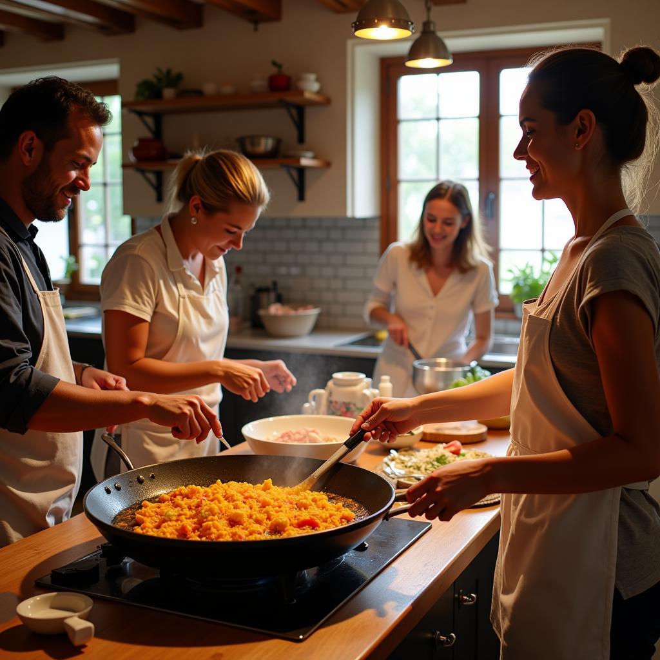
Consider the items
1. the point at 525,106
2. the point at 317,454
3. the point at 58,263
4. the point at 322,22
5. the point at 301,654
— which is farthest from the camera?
the point at 58,263

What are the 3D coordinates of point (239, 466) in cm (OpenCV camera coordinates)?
(-22, 33, 188)

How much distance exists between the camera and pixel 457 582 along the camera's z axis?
1.87 meters

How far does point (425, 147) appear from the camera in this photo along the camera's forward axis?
497 centimetres

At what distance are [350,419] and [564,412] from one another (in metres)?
1.05

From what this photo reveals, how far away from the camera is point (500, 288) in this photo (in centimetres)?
489

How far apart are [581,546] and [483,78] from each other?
381cm

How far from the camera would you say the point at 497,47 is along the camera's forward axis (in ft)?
15.1

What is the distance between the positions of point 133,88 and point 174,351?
318 centimetres

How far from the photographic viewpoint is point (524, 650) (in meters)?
1.56

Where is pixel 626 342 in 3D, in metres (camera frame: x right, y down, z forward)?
(0.49, 0.02, 1.28)

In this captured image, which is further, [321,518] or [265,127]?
[265,127]

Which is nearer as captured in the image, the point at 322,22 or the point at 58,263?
the point at 322,22

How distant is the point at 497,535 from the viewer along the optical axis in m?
2.29

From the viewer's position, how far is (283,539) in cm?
129

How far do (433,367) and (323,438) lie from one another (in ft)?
3.29

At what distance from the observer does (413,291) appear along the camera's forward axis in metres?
3.86

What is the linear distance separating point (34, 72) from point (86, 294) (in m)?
1.66

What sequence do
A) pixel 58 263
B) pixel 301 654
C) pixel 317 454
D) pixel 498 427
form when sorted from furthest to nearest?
pixel 58 263 > pixel 498 427 > pixel 317 454 > pixel 301 654

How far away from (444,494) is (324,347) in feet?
10.2

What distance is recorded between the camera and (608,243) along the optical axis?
4.50 ft

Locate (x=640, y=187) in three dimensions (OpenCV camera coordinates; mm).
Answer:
(664, -303, 1670)

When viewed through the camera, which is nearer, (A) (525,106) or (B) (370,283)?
(A) (525,106)
